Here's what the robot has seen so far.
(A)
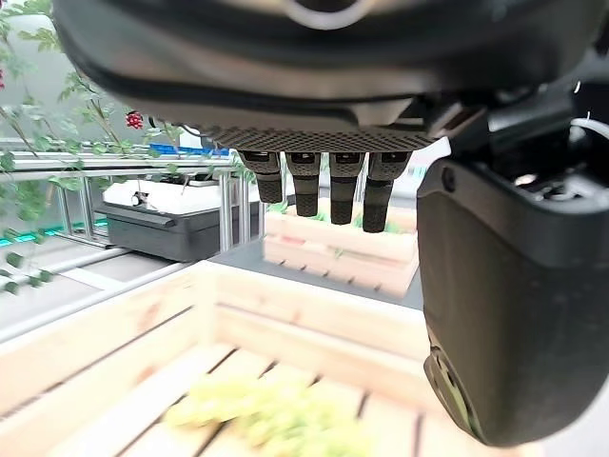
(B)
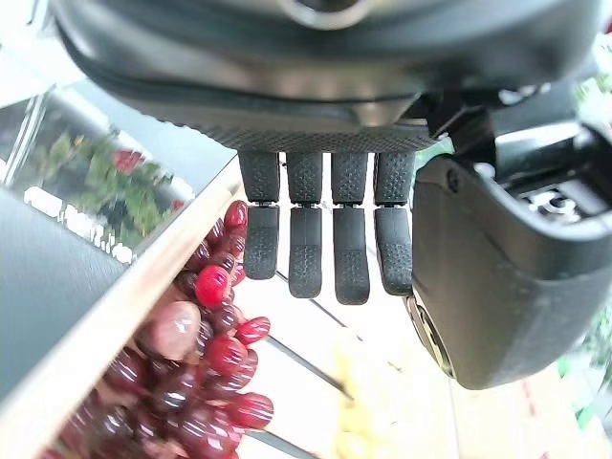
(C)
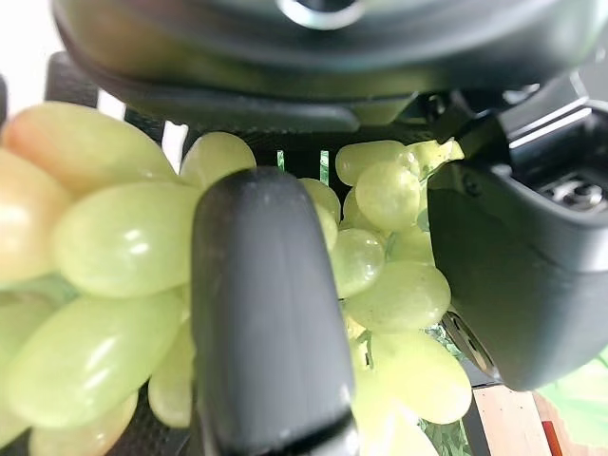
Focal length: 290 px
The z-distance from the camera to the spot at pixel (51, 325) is 7 cm.
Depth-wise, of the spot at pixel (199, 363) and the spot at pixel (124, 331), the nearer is the spot at pixel (199, 363).
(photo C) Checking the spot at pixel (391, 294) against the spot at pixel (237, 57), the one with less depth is the spot at pixel (237, 57).
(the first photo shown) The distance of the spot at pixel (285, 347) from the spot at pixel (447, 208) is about 39 cm.
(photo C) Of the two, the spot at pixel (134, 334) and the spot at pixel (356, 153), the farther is the spot at pixel (356, 153).
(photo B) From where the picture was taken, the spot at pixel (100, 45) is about 4 cm away.
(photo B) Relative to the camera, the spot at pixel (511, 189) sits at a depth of 5 cm.
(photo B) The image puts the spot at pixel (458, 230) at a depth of 7 cm.
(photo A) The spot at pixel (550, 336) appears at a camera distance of 5 cm.
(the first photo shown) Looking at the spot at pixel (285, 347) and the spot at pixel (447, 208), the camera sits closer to the spot at pixel (447, 208).
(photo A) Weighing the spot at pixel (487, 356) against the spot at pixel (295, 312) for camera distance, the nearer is the spot at pixel (487, 356).
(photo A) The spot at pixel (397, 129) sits 6 cm from the camera.
